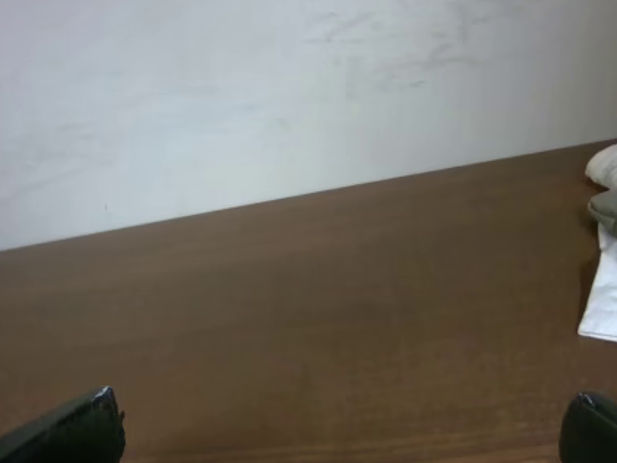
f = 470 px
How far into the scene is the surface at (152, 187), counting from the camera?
Approx. 64.6 centimeters.

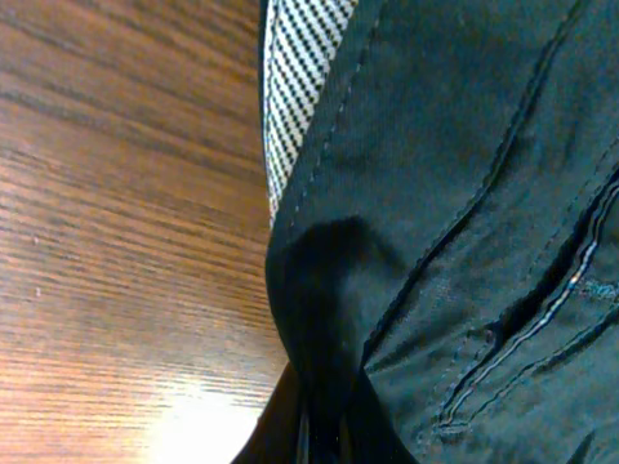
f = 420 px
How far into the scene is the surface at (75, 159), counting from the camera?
Approx. 8.3 centimeters.

